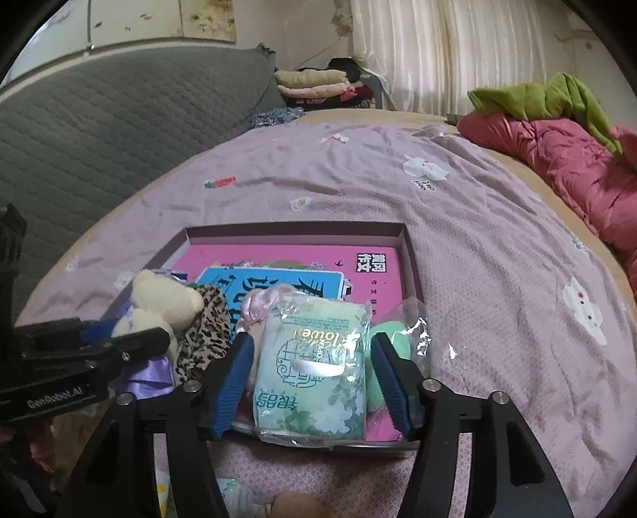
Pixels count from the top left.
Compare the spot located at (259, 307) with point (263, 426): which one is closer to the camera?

point (263, 426)

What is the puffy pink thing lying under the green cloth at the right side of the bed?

A pink quilted blanket or jacket

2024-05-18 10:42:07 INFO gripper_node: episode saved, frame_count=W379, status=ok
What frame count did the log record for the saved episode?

The log recorded a frame count of W379.

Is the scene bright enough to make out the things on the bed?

Yes, the scene is lit well enough to see the items on the bed clearly.

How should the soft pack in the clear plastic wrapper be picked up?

Gently, without squashing it or tearing the wrapper

